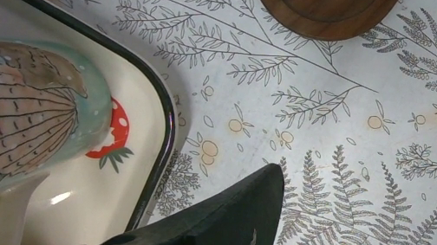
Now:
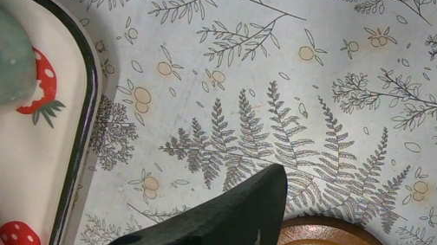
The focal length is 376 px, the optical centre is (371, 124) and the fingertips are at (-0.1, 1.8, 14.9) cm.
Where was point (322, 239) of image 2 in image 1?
out of view
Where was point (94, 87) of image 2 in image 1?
[171, 134]
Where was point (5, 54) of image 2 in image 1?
[90, 106]
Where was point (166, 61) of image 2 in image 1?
[237, 119]
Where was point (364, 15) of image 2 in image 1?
[434, 92]
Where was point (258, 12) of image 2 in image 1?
[333, 81]
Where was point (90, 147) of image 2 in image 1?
[151, 192]
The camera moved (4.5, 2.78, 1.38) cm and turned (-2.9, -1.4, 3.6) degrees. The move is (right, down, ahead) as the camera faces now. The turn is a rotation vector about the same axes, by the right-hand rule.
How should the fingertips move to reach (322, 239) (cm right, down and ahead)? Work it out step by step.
Match in image 1: out of view, so can't triangulate
Depth ≈ 23.8 cm
Right of the camera = (x - centre x) · depth / focal length = (322 - 371) · 23.8 / 376 = -3.1 cm
Down from the camera = (y - centre y) · depth / focal length = (239 - 124) · 23.8 / 376 = 7.3 cm
Offset = (right, down, depth) - fingertips = (-3.1, 7.3, 23.8) - (-0.1, 1.8, 14.9) = (-3.0, 5.5, 8.9) cm
Would the fingertips close on that exact spot? no
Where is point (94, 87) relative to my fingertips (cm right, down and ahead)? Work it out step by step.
Match in image 1: (171, 134)
Lens distortion: small
Without the rotation = (171, 134) rotated by (2.9, 1.4, -3.6) degrees = (183, 127)
Shift in x = 183 - 94 = 89 px
Pixels from centre = 183 - 371 = -188 px
Depth = (focal length · move right - pixels from centre · move ahead) / shift = (376 · 4.5 - (-188) · 1.38) / 89 = (1692 - (-259.44)) / 89 = 1951.44 / 89 = 21.9 cm
Right of the camera ≈ -16.3 cm
Down from the camera ≈ -2.2 cm
Offset = (right, down, depth) - fingertips = (-16.3, -2.2, 21.9) - (-0.1, 1.8, 14.9) = (-16.2, -4.0, 7.0) cm
Would the fingertips close on that exact spot? no
